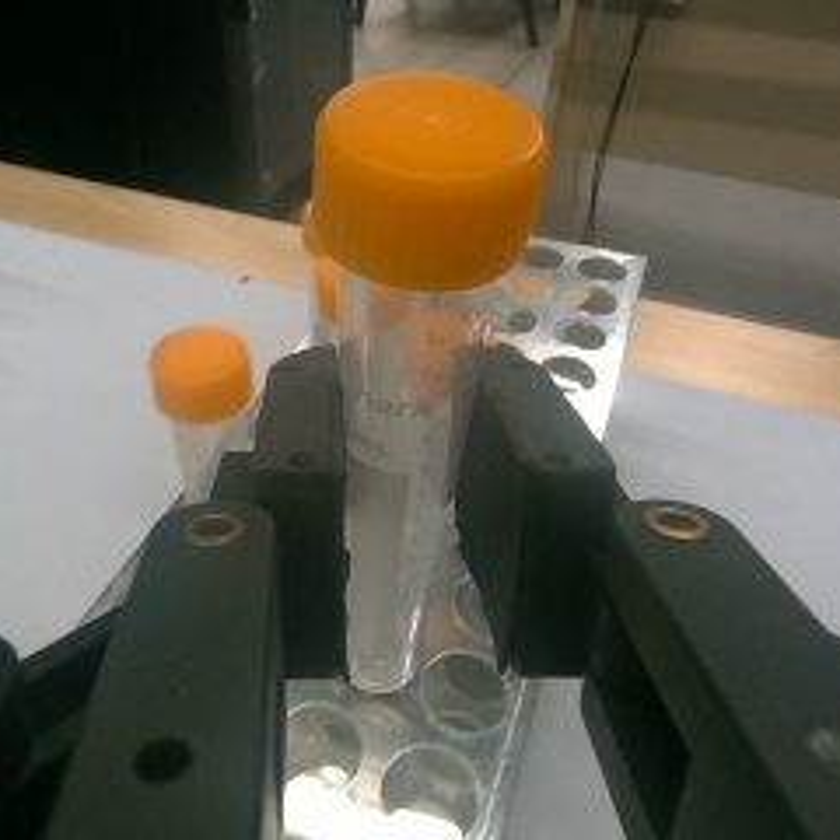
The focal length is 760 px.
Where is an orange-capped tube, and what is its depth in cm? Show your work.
Pixel: (201, 358)
Endpoints: (166, 414), (243, 414)
Apparent size = 243 - 166 = 77 px
Physical size ≈ 1.6 cm
Distance from the camera = focal length · physical size / apparent size = 760 · 1.6 / 77 = 15.8 cm
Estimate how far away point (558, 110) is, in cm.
140.8
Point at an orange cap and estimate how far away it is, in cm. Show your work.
Pixel: (432, 148)
Endpoints: (313, 182), (540, 182)
Apparent size = 540 - 313 = 227 px
Physical size ≈ 1.8 cm
Distance from the camera = focal length · physical size / apparent size = 760 · 1.8 / 227 = 6.0 cm
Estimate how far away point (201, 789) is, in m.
0.047
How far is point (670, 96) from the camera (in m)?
1.294
